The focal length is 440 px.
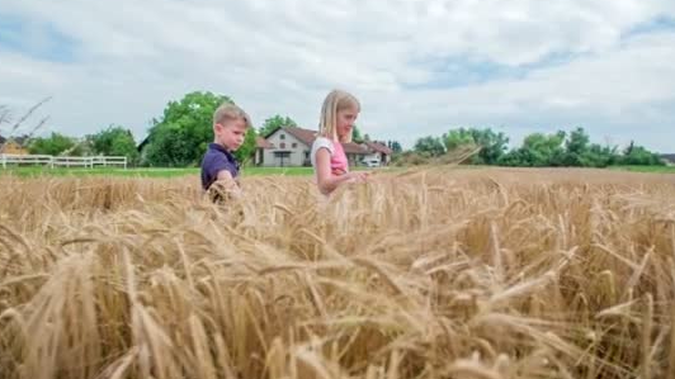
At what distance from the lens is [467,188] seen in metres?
2.47

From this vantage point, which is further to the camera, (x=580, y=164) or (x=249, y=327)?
(x=580, y=164)

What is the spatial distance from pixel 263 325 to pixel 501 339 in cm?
37

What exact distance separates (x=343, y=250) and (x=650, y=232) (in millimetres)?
975

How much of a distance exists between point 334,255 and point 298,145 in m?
57.1

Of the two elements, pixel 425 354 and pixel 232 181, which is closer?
pixel 425 354

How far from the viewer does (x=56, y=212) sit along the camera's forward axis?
82.1 inches

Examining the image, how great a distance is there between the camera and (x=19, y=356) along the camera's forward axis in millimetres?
705

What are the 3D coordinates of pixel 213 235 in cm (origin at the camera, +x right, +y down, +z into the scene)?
(-27, 10, 94)

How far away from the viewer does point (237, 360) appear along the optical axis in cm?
63

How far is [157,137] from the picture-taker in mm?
46958

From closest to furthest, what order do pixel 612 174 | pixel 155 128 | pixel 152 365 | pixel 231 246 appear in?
pixel 152 365, pixel 231 246, pixel 612 174, pixel 155 128

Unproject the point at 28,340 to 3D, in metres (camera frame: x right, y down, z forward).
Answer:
(-0.42, 0.21, 0.58)

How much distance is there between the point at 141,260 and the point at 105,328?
0.91ft

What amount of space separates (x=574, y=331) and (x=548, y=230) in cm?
55

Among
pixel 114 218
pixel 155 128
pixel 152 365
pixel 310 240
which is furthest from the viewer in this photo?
pixel 155 128

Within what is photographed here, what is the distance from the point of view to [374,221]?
4.25 ft

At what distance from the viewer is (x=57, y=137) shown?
43.4 metres

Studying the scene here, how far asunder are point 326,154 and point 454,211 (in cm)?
146

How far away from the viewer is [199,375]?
1.77 feet

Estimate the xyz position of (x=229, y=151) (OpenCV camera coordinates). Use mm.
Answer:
(-868, -303, 3475)

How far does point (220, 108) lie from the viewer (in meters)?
3.65

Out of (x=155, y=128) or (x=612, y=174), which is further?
(x=155, y=128)
